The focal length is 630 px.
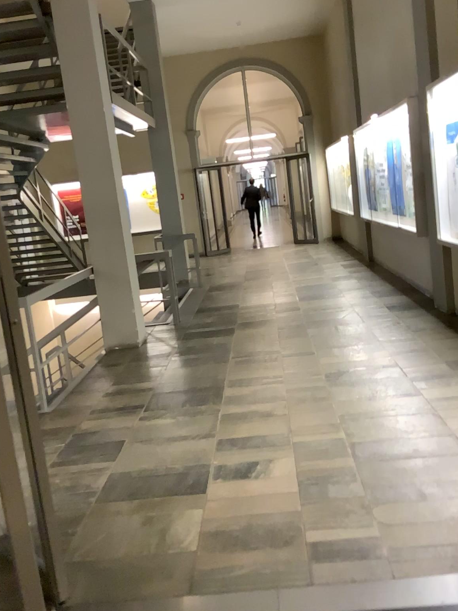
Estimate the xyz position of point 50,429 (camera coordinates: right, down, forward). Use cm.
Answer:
(-123, 86, 434)

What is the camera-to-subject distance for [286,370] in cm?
498

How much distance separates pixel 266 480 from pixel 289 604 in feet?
3.22

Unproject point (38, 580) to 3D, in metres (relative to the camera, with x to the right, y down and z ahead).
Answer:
(-0.69, 1.00, 2.31)

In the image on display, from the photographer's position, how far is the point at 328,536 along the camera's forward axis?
2.63 metres

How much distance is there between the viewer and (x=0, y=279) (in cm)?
213

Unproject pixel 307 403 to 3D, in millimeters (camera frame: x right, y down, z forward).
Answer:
(529, 657, 4247)

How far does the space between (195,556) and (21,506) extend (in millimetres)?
794

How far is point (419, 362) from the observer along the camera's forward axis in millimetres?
4862

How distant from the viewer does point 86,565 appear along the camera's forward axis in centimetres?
263

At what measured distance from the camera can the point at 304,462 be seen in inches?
132

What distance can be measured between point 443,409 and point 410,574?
1752mm

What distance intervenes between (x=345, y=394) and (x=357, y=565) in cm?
198

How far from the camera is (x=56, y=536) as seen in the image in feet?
9.37

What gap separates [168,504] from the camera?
122 inches

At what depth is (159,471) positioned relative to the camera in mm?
3468
